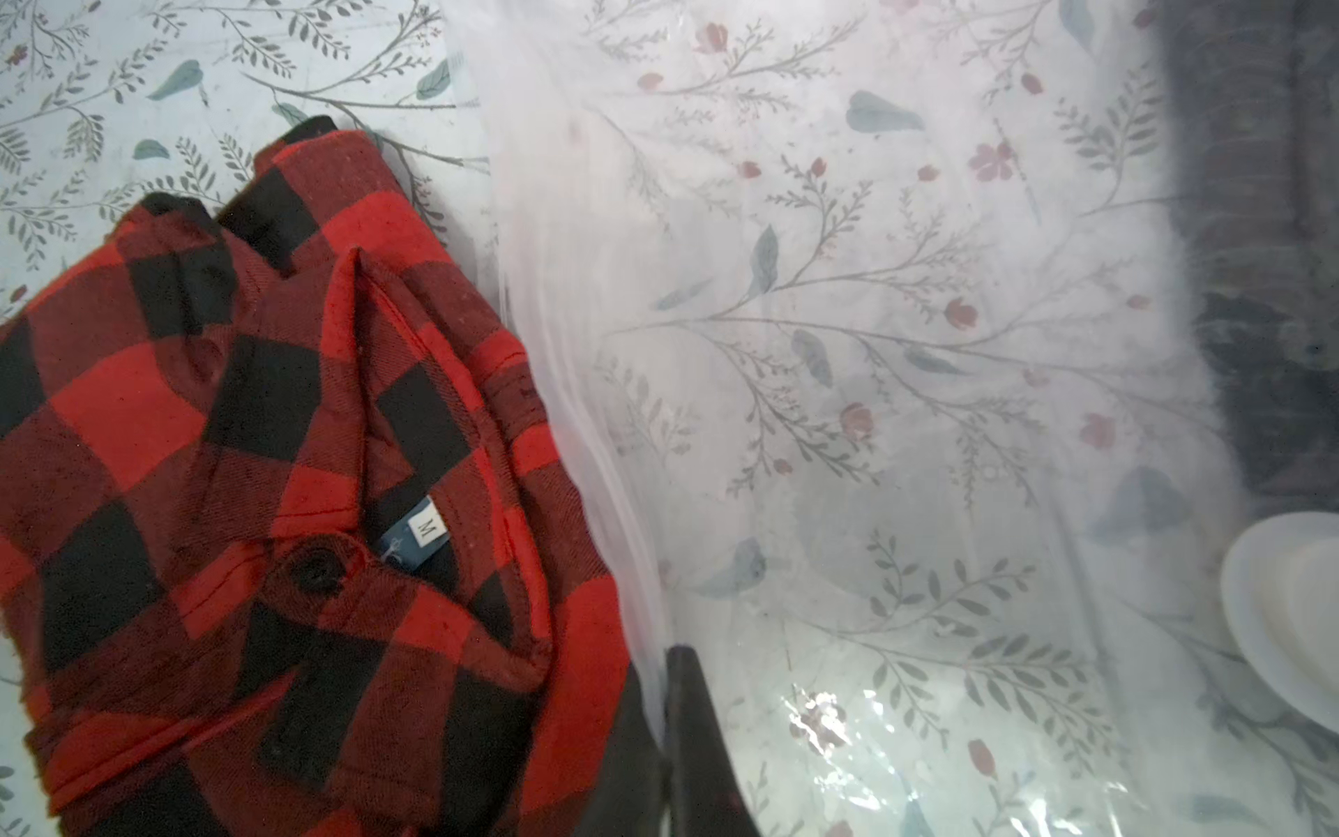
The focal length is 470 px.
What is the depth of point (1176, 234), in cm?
16.8
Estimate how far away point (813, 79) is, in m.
0.20
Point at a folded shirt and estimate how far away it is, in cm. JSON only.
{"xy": [181, 436], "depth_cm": 16.8}
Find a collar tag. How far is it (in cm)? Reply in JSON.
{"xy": [426, 528], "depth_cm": 16.2}
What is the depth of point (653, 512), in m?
0.17
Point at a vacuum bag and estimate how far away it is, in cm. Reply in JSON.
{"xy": [869, 363], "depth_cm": 17.2}
